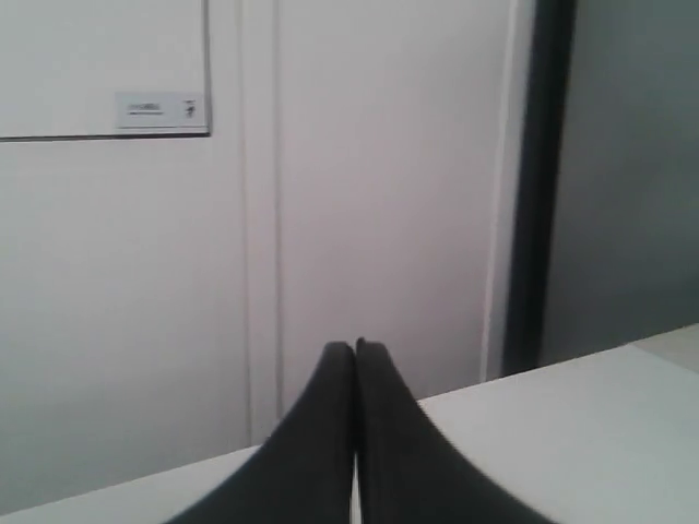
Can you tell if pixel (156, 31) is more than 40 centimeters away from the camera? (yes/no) Yes.
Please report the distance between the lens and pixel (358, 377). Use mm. Depth: 98 millimeters.
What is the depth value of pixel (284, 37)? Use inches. Looks like 35.8 inches.
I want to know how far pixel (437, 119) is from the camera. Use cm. 108.6 centimeters, roughly.
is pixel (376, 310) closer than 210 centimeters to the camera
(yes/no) Yes.
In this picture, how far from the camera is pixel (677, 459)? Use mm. About 614 millimeters from the camera.
